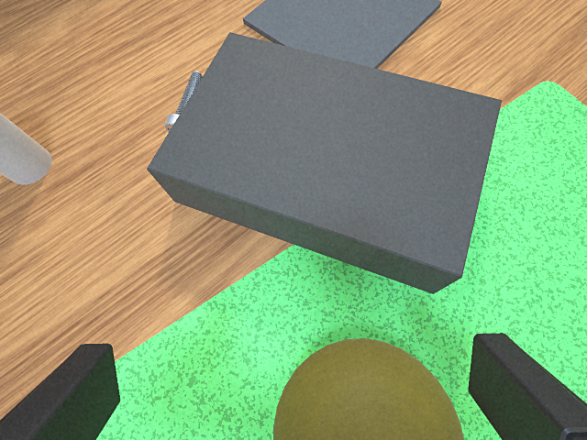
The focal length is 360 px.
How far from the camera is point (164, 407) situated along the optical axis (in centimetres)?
18.4

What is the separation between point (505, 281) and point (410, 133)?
0.324ft

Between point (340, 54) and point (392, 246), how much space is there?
16.5 centimetres

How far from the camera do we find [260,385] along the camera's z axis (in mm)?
186

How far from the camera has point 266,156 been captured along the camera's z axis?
187mm

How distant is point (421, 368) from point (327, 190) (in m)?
0.089

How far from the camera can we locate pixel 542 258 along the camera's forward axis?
7.99 inches

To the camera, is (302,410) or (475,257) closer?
(302,410)

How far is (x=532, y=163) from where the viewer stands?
8.88 inches

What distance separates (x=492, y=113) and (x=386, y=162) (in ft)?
0.213

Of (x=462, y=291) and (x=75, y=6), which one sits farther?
(x=75, y=6)

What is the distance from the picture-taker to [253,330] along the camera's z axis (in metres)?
0.196

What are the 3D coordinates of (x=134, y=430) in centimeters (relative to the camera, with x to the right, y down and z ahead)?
(-8.1, 10.7, 18.1)

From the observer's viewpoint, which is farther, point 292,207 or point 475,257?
point 475,257

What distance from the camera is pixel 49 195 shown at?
9.27 inches

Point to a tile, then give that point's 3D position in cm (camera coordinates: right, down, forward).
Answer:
(342, 26), at (3.7, -14.8, 27.2)

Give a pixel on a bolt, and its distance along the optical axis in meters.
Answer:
(187, 93), 0.247 meters

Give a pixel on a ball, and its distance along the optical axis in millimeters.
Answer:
(364, 397), 119 millimeters

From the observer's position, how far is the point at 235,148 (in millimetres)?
190

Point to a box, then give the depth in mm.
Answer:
[334, 159], 185 mm

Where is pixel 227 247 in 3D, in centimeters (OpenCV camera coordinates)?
(-4.0, 1.7, 21.5)
